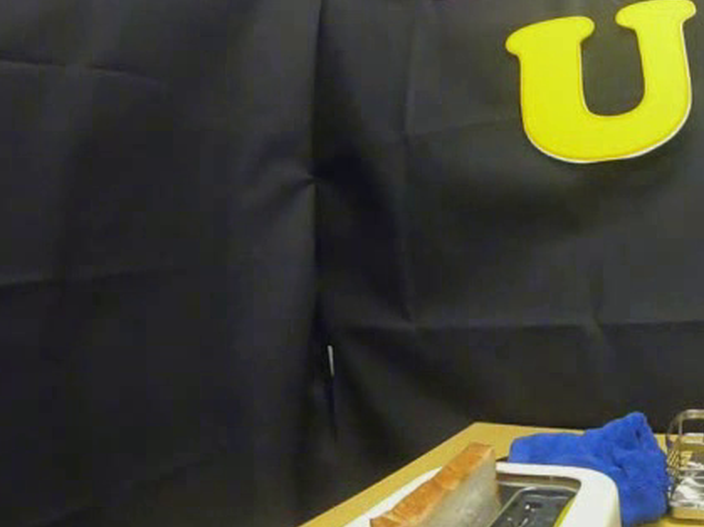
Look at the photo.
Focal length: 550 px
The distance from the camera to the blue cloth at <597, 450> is 50.1 cm.
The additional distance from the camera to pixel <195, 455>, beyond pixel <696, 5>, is 25.6 cm.
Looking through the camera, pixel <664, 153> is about 68.3 cm away.
